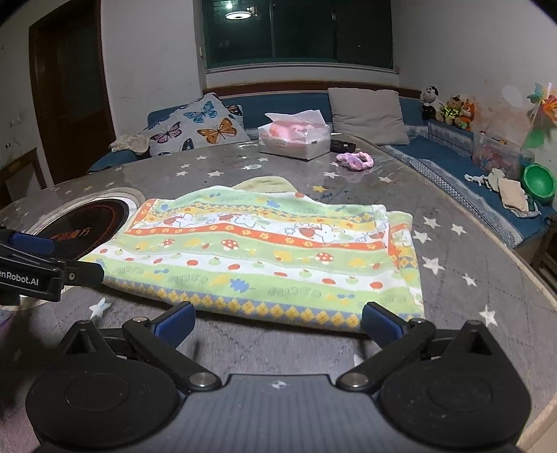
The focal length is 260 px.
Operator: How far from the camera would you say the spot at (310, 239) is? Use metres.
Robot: roughly 0.228 metres
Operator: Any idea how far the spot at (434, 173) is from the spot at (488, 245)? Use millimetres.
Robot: roughly 1250 millimetres
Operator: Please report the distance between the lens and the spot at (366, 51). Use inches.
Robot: roughly 86.0 inches
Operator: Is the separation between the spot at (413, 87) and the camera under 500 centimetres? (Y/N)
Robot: Y
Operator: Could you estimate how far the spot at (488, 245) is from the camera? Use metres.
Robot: roughly 0.230 metres
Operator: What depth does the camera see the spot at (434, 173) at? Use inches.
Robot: roughly 48.6 inches
